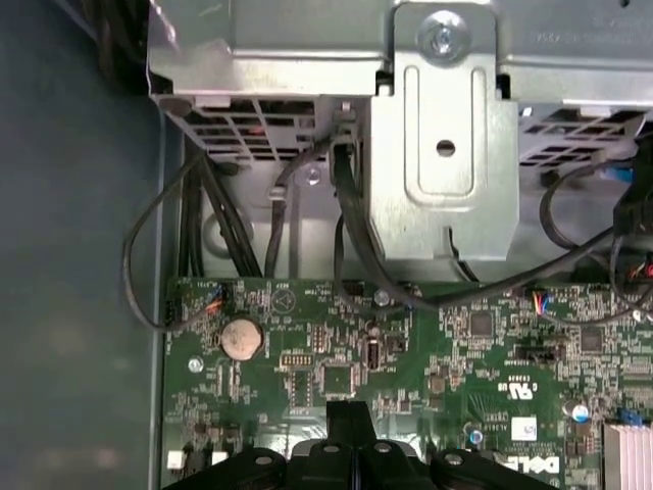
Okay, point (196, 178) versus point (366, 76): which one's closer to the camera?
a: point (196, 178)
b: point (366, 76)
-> b
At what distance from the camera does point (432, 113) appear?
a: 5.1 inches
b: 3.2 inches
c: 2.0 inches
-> a
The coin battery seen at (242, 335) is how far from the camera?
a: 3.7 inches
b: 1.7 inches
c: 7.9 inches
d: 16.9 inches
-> c
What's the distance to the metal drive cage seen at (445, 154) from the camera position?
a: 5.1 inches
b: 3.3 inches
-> a
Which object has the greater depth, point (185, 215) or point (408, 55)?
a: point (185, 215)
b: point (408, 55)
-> a
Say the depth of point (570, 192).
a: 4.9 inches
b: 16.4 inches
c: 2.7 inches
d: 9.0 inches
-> d
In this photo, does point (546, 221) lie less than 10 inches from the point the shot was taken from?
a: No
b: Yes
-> b
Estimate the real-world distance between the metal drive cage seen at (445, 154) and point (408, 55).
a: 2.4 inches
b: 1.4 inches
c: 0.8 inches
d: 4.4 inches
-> b
